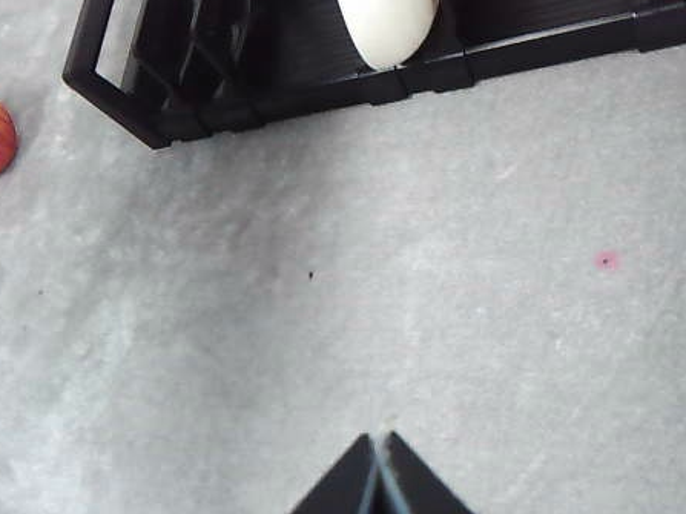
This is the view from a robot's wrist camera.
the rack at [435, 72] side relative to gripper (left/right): right
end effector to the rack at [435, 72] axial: 11.4 in
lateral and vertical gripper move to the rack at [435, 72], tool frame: 1.2 in right and 2.4 in up
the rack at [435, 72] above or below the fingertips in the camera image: above
